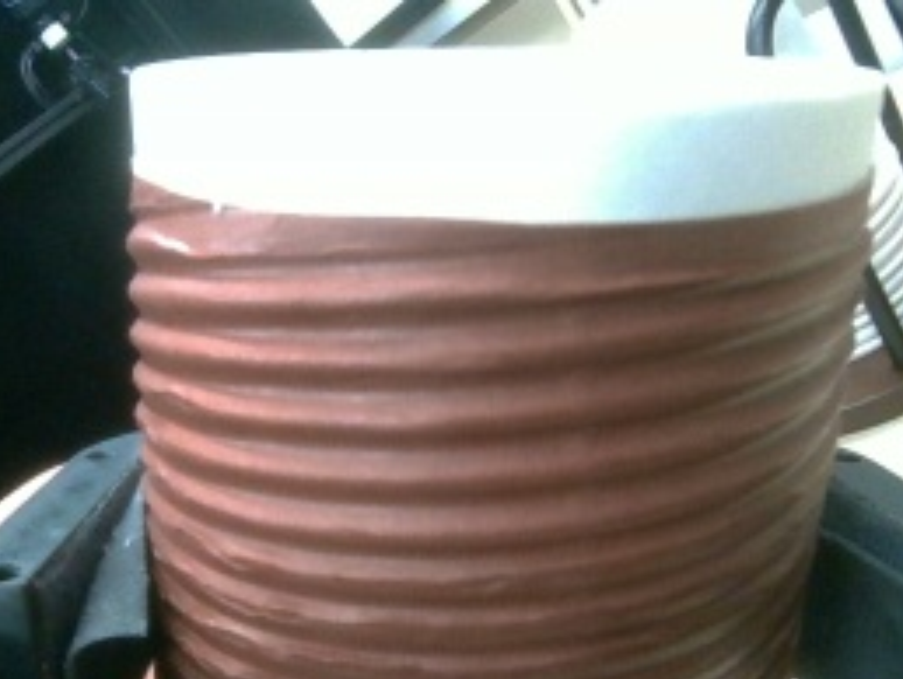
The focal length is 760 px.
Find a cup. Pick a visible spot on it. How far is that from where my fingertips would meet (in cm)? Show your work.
Where the fingertips would meet: at (447, 464), depth ≈ 11.2 cm
Cup: at (495, 491), depth ≈ 5.4 cm
Forward = object depth - fingertip depth = 5.4 - 11.2 = -5.8 cm
Right of the fingertips ≈ -0.1 cm
Down from the fingertips ≈ -0.1 cm
Straight-line distance = √(forward² + right² + down²) = √((-5.8)² + (-0.1)² + (-0.1)²) = 5.8 cm
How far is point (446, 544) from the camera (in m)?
0.055
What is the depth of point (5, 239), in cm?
119.3
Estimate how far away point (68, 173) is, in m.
1.246
